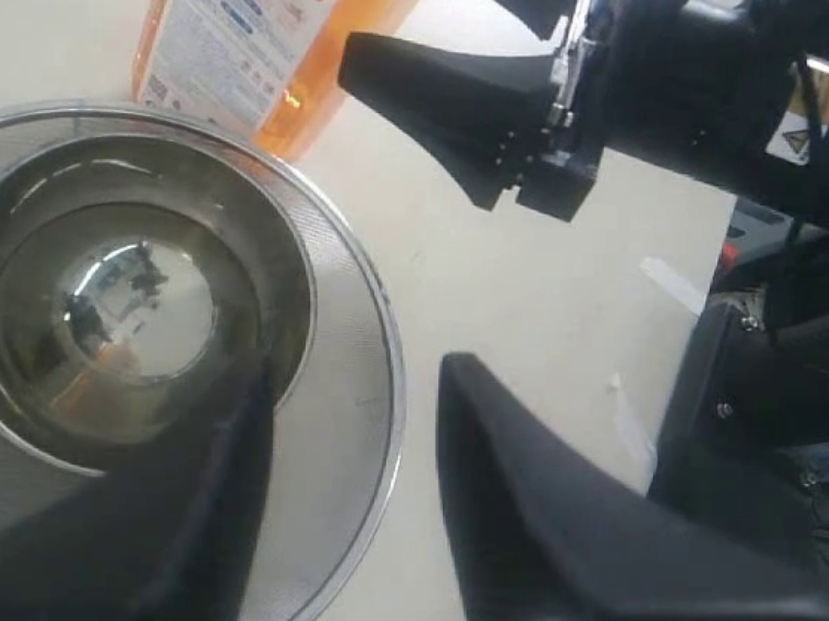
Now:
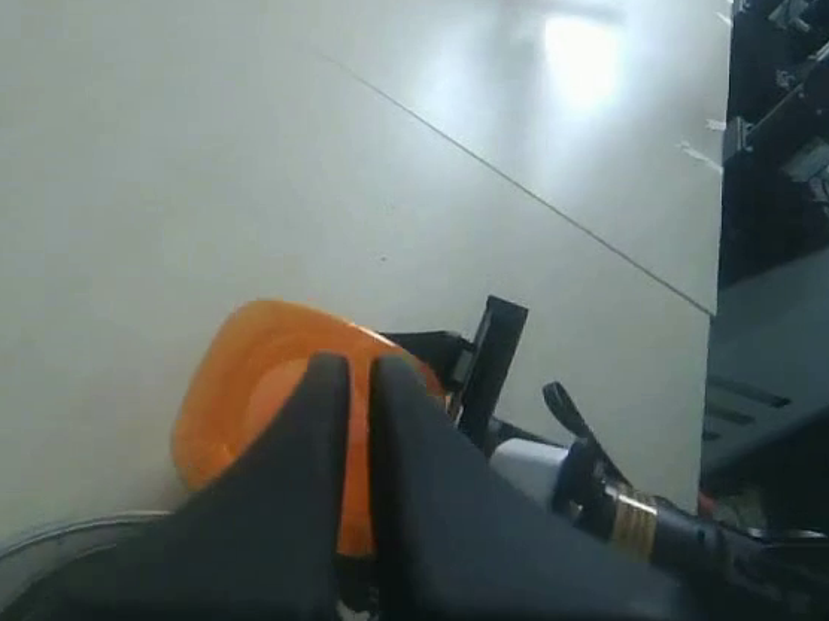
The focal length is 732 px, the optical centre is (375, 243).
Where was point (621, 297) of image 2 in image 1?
hidden
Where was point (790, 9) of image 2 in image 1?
out of view
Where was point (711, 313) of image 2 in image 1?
hidden
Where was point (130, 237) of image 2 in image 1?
out of view
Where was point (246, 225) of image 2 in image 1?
out of view
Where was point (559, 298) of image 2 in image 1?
hidden
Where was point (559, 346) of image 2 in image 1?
hidden
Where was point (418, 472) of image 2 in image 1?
on the gripper
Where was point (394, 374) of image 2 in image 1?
on the gripper
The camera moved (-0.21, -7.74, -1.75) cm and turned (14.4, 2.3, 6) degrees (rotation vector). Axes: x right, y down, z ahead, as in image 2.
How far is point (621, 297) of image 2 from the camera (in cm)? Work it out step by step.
In image 1: hidden, so can't triangulate
Estimated depth ≈ 65.9 cm
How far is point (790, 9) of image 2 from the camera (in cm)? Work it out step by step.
In image 1: out of view, so can't triangulate
Estimated depth ≈ 117.8 cm
